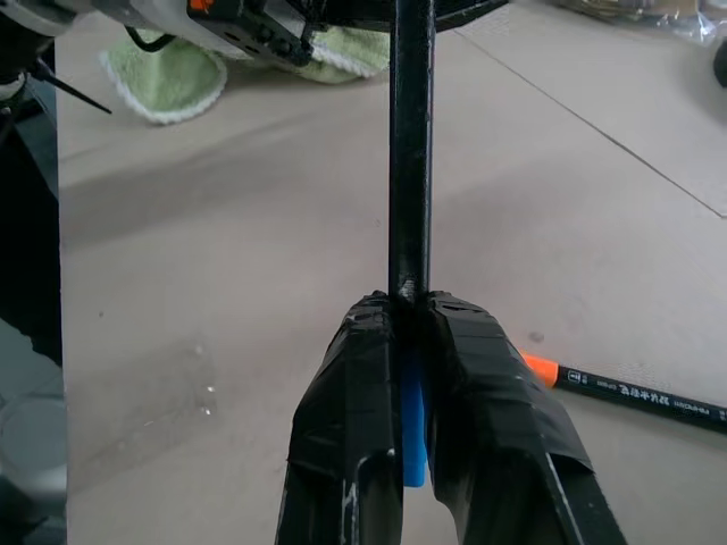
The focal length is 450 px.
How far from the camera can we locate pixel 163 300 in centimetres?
25.6

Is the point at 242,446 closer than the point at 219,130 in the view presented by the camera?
Yes

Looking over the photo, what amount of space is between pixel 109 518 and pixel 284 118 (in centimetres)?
29.3

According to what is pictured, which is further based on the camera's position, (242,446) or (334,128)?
(334,128)

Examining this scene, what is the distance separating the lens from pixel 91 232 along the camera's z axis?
0.296 m

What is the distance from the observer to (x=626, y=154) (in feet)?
1.025

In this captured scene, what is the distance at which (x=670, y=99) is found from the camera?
35.1 centimetres

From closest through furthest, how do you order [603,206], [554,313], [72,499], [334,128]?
1. [72,499]
2. [554,313]
3. [603,206]
4. [334,128]

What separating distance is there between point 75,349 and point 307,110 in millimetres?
244

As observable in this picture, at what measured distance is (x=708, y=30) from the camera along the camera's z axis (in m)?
0.406

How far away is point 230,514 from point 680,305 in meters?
0.243

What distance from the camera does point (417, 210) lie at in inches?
3.83

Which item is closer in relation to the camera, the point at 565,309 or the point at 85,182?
the point at 565,309

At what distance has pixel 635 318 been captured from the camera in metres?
0.230

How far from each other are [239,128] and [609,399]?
0.314 m

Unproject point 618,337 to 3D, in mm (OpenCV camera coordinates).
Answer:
(131, 33, 224)

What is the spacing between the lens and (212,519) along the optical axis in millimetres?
184

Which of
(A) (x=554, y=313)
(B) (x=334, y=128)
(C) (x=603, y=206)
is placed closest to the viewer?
(A) (x=554, y=313)

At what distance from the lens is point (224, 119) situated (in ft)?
1.211

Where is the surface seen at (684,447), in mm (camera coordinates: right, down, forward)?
(140, 76, 191)

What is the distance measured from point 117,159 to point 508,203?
29.3 centimetres

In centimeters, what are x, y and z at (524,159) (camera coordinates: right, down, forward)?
(11.8, -8.0, 31.6)

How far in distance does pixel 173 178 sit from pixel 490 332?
0.307 meters
